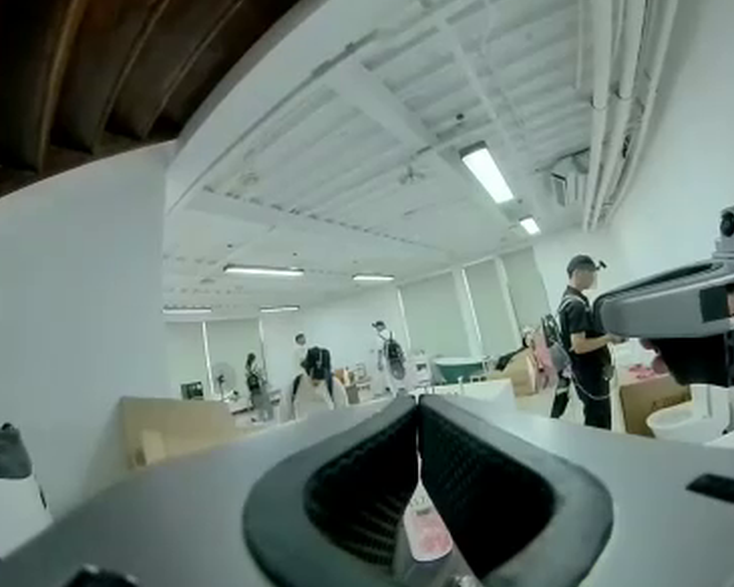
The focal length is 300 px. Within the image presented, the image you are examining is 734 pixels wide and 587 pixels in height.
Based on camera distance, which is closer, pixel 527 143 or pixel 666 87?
pixel 666 87

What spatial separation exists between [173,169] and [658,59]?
8.846 ft

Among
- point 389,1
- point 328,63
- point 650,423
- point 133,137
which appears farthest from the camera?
point 650,423

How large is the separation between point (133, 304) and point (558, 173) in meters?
3.462

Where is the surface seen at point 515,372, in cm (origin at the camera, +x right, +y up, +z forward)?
(219.1, -124.3, 420.6)

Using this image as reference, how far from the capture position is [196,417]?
1.341m

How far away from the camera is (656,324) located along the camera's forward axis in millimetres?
115

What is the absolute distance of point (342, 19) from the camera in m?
0.821

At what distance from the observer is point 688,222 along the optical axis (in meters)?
1.487

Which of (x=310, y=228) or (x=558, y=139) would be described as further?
(x=310, y=228)

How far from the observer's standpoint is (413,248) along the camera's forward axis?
14.544 ft

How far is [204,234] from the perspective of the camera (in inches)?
118.96

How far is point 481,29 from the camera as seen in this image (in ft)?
3.537

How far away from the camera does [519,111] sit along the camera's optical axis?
5.731 feet

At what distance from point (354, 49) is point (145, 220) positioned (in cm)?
129.8

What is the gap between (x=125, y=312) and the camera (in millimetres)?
1269

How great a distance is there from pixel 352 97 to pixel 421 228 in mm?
2900

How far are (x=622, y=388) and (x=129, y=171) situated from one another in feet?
11.775

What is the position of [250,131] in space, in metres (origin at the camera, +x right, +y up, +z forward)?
(-0.607, 0.795, 1.370)

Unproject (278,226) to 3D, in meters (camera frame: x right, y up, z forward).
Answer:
(-0.846, 0.624, 2.809)

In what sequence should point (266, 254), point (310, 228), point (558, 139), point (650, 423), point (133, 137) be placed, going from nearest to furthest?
point (133, 137) < point (650, 423) < point (558, 139) < point (310, 228) < point (266, 254)

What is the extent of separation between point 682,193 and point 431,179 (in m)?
2.130

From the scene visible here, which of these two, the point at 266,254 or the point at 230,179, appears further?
the point at 266,254
